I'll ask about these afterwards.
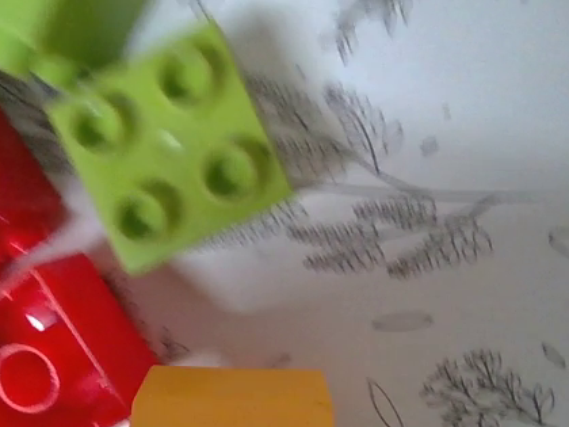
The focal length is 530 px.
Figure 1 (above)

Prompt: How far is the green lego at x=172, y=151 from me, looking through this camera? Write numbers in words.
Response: Eighty-five millimetres

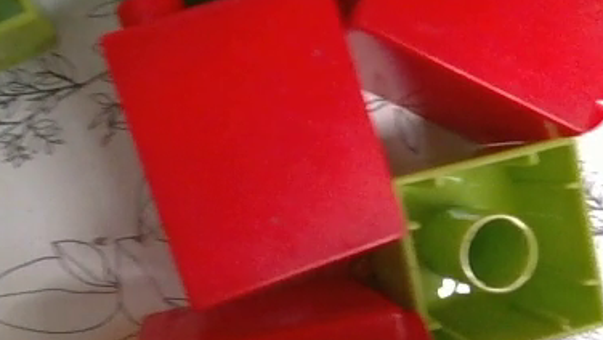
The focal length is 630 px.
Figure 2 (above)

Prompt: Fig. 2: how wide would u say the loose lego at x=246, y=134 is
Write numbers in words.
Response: Thirty millimetres

